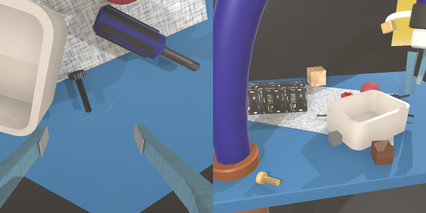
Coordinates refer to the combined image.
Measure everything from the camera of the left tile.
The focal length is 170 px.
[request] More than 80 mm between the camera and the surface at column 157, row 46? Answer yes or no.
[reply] yes
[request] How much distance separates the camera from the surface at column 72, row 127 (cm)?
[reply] Roughly 23.4 cm.
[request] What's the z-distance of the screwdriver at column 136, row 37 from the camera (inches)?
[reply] 6.3 in or so.
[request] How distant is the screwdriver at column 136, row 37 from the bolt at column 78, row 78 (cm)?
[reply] I'd say 7.1 cm.
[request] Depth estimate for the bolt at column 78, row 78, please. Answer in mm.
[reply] 183 mm from the camera.
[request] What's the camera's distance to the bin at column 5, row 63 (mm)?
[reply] Close to 188 mm.
